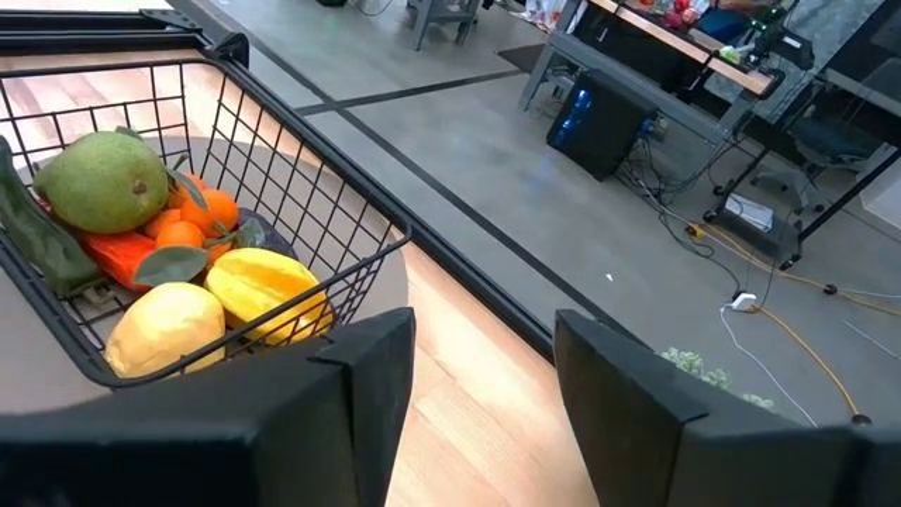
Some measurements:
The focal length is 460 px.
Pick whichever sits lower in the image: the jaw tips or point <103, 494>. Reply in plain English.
Point <103, 494> is lower in the image.
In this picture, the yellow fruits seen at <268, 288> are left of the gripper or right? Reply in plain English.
Confirmed: left.
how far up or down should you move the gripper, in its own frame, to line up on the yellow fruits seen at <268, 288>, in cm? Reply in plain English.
Shift 9.0 centimetres down.
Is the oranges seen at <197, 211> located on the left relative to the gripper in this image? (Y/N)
Y.
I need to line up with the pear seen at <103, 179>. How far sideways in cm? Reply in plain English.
Around 26.6 centimetres to the left.
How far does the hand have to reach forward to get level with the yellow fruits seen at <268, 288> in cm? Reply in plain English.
21.6 centimetres.
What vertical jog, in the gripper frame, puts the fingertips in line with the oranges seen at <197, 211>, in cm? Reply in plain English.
Move 4.2 centimetres down.
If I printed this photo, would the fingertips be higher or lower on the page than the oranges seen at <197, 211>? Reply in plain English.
The fingertips are lower in the photo.
